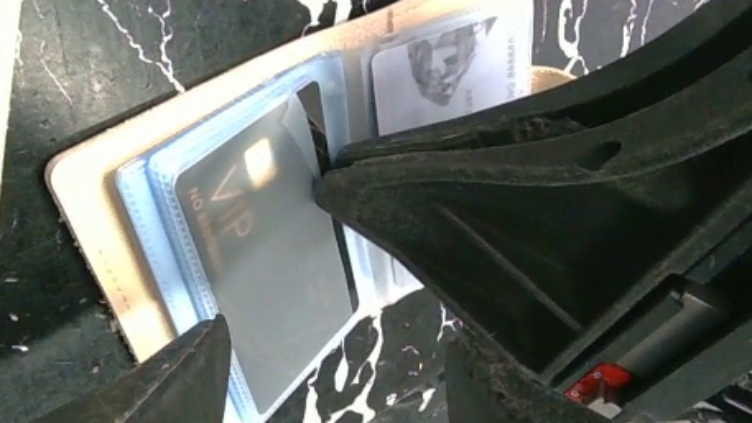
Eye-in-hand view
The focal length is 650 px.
Told to pick the object farther right in the photo, which should the robot choose: the dark VIP card at <272, 249> or the pale VIP card at <450, 73>?
A: the dark VIP card B: the pale VIP card
Answer:
B
Tallying items from right to left across the image, does the pale VIP card at <450, 73> get tallied before the dark VIP card at <272, 249>?
A: yes B: no
Answer:
A
If paint floods the photo upward from the bottom, does the pale VIP card at <450, 73> stay clear of it longer than the dark VIP card at <272, 249>?
A: no B: yes
Answer:
B
